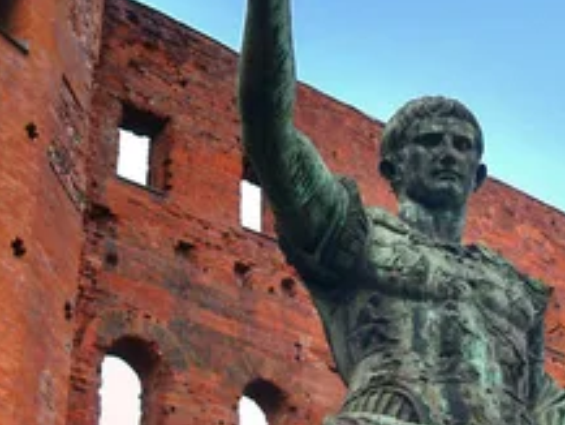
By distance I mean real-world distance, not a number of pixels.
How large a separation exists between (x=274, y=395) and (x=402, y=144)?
10.6m

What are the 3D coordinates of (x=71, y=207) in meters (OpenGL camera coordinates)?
(-1.98, 0.04, -12.67)

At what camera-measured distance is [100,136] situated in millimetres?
14144

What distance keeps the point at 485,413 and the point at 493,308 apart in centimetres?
39

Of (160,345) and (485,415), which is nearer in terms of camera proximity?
(485,415)

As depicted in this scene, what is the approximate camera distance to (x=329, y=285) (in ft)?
11.4

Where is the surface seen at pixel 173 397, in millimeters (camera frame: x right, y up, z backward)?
(-1071, -1820, -12973)

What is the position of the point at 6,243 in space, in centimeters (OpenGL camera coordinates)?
(-222, -26, -1087)

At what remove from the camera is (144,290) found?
1344 centimetres

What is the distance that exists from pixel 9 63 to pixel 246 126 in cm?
884

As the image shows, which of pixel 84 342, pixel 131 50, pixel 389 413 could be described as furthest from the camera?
pixel 131 50

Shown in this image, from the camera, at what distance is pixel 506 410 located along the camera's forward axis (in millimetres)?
3324

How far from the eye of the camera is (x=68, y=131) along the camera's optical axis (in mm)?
12848

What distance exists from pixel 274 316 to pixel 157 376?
6.16 feet

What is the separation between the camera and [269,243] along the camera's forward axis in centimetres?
1499

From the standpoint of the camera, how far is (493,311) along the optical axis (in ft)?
11.6

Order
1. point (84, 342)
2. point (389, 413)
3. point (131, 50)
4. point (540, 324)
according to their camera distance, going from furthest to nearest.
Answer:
point (131, 50), point (84, 342), point (540, 324), point (389, 413)

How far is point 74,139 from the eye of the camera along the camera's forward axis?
1300 cm

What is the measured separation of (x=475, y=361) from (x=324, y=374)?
1132 centimetres

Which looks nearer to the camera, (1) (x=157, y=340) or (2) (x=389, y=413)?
(2) (x=389, y=413)

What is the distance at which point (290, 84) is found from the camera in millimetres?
3247

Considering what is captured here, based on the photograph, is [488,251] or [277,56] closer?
[277,56]

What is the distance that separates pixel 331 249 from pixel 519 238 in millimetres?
15601
